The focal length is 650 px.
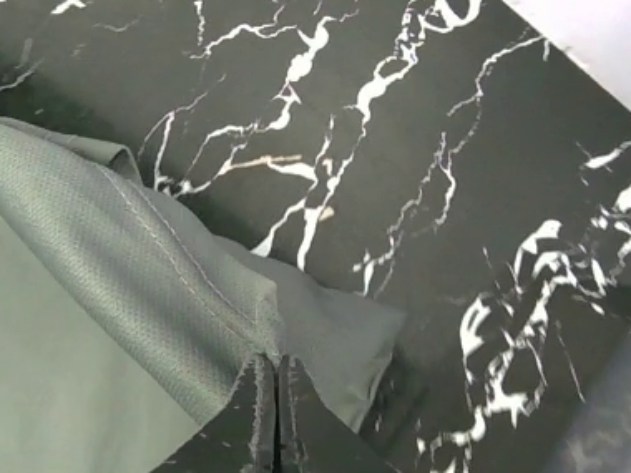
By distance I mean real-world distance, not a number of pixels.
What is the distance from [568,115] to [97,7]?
0.728 ft

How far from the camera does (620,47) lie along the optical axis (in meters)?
0.305

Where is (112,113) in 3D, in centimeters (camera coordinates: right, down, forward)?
(-8.5, -5.1, 27.3)

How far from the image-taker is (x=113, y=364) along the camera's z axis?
0.850 feet

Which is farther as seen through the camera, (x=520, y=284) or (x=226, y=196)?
(x=520, y=284)

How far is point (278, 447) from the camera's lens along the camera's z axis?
94 millimetres

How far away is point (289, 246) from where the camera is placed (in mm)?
283

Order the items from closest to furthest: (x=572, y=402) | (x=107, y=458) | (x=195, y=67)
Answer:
(x=107, y=458), (x=195, y=67), (x=572, y=402)

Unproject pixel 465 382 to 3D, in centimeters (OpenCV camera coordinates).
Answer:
(6.8, 6.7, 29.4)

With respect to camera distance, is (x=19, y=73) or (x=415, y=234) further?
(x=415, y=234)

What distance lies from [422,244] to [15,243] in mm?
174

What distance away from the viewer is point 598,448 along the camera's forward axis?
30.5 centimetres

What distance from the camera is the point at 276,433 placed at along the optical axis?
0.099m

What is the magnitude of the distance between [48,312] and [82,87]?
0.095m

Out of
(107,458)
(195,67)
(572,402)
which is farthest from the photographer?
(572,402)

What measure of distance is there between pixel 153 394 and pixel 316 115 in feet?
0.458

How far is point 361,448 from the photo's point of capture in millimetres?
91

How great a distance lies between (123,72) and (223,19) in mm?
50

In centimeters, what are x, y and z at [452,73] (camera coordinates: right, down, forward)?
(6.3, -7.5, 31.1)

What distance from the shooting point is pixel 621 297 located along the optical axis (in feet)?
1.042

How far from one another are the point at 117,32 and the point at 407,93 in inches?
5.13

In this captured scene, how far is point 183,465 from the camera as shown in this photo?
0.083 metres
